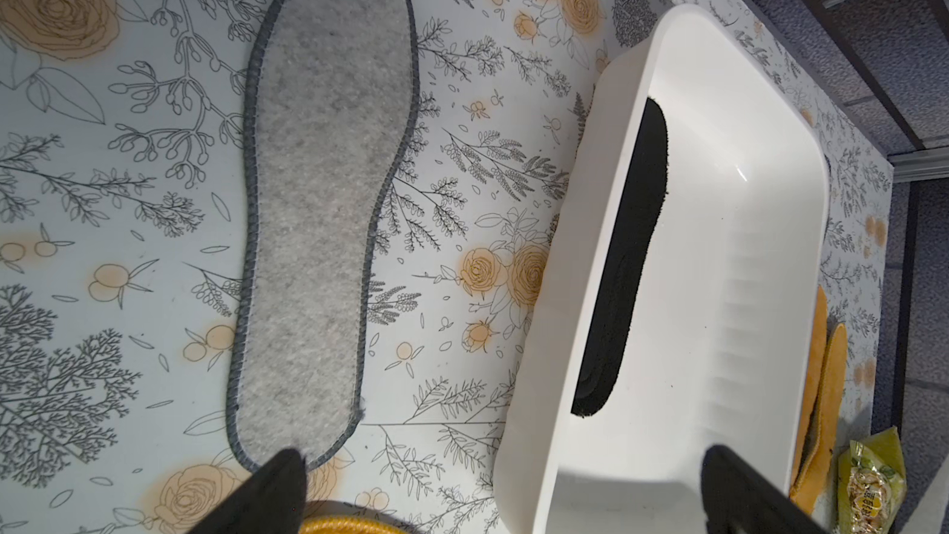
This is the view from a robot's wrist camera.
Going sideways from the right border of the picture to the black insole at pixel (643, 197), would the path cross the grey felt insole at pixel (332, 93)'s horizontal position?
No.
If the camera image is displayed rotated a half-turn, which side, right or left, would the black insole at pixel (643, 197) be on relative to the grey felt insole at pixel (332, 93)?
Left.
